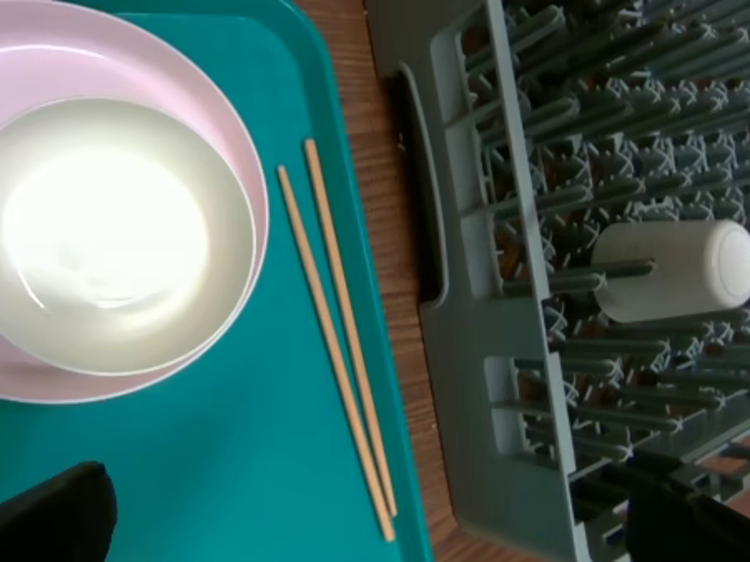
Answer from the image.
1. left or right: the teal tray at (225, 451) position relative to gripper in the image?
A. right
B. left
B. left
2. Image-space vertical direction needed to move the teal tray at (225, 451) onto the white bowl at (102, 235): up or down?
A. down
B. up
B. up
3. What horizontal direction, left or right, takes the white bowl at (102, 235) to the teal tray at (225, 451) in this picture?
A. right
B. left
A. right
